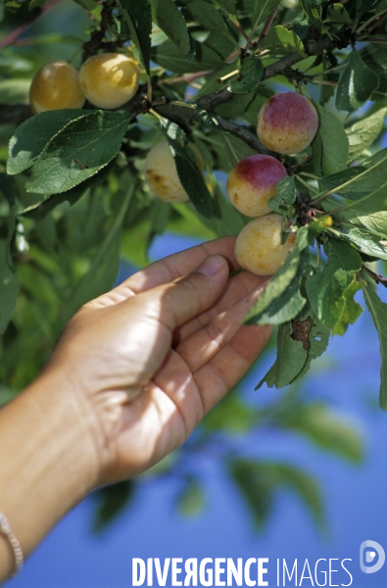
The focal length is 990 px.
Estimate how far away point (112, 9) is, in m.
0.63
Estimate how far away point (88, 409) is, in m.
0.61
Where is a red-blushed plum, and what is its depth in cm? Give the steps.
Pixel: (254, 183)
Edges: (239, 211), (269, 155)
Apparent span = √((269 - 239)² + (211 - 155)²) = 64 px
Real span ≈ 3.7 cm
Distance from the camera = focal length × real span / apparent span = 990 × 3.7 / 64 = 57.2 cm
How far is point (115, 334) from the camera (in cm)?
61.4
